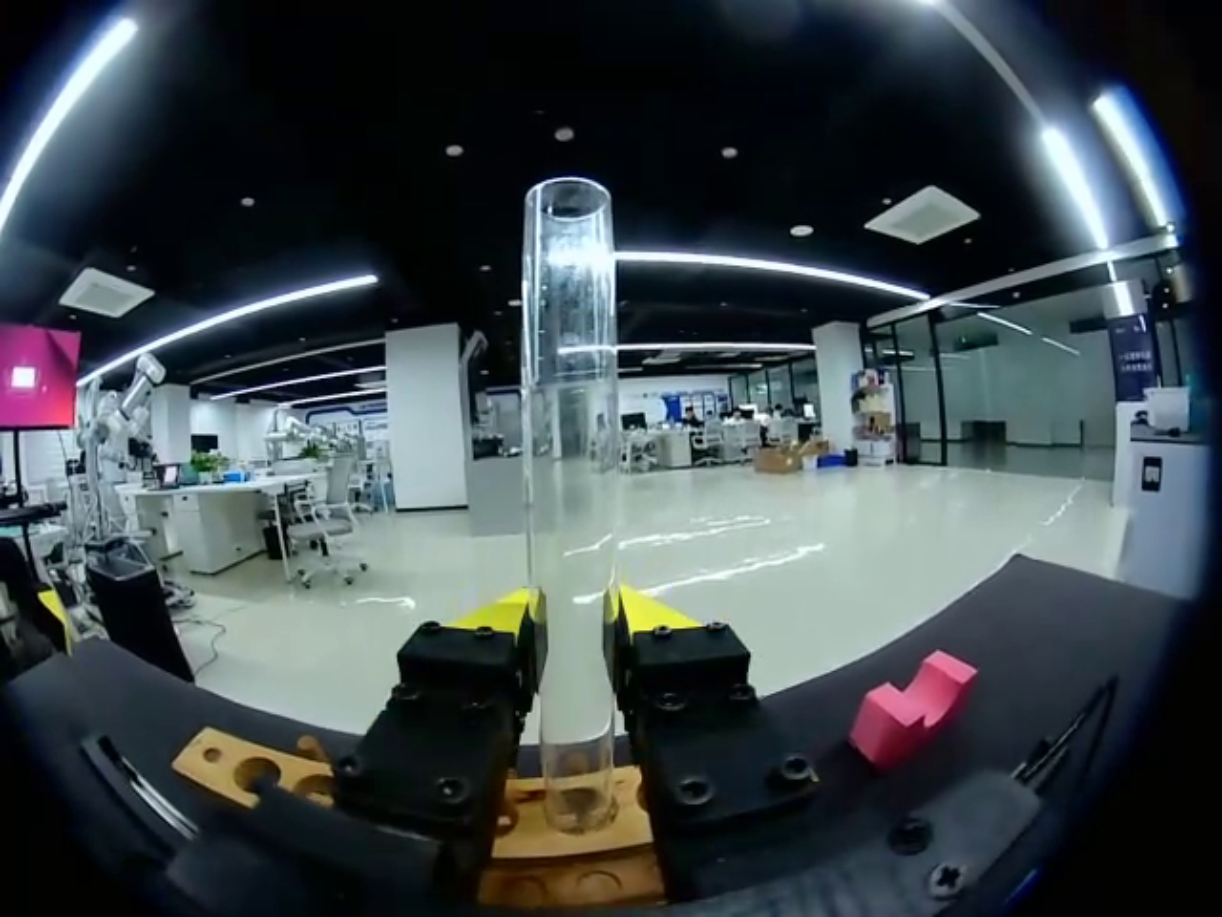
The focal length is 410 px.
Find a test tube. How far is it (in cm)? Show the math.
Pixel: (569, 409)
Endpoints: (528, 506), (616, 504)
Size in the image = √((616 − 528)² + (506 − 504)²) = 88 px
Physical size ≈ 2.1 cm
Distance = focal length × physical size / size in the image = 410 × 2.1 / 88 = 9.8 cm
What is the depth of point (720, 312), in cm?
517.9
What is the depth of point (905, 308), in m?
4.37
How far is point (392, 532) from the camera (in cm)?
377.1
